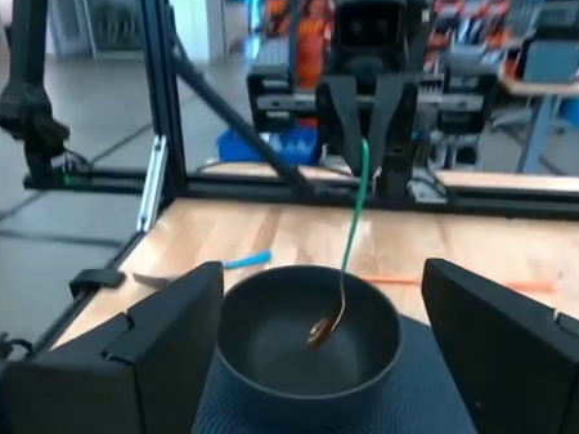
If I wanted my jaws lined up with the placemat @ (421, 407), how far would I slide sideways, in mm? 106mm to the right
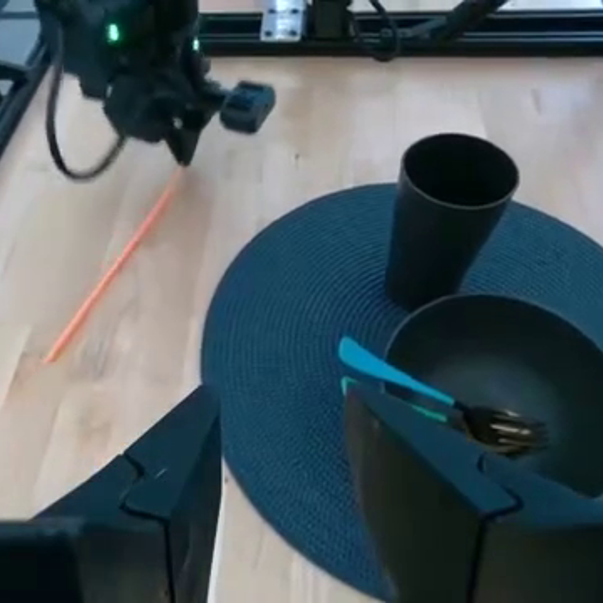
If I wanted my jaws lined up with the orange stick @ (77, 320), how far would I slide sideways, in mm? 145mm to the left
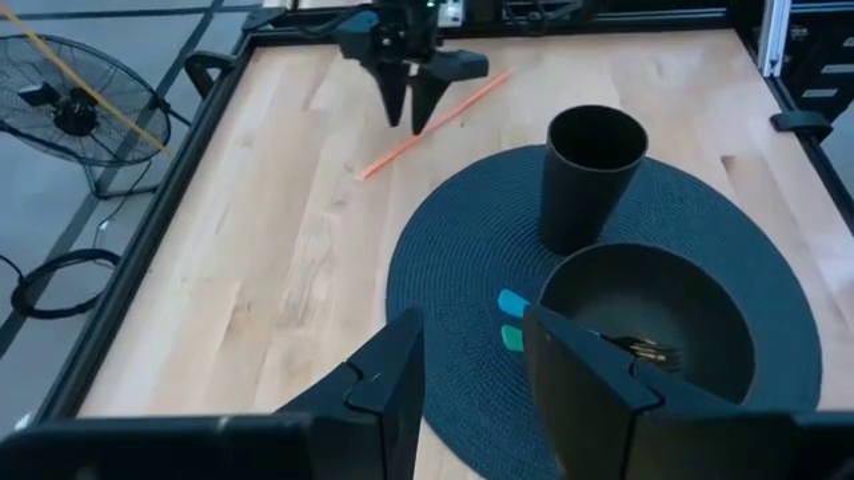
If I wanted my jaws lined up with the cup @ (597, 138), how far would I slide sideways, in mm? 133mm to the right
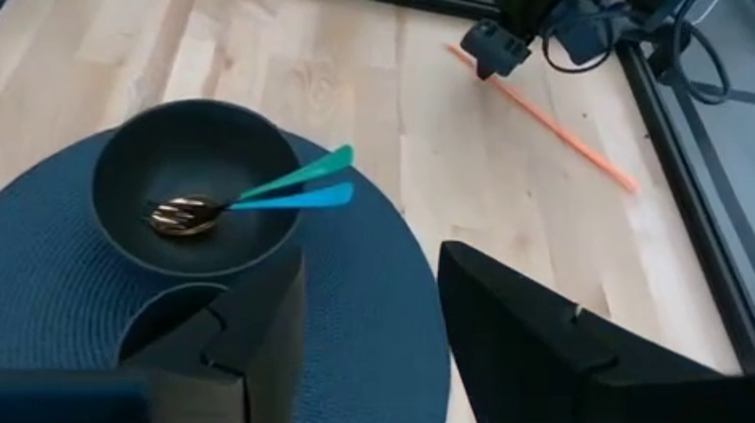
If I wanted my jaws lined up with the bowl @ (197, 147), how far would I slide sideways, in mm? 110mm to the left
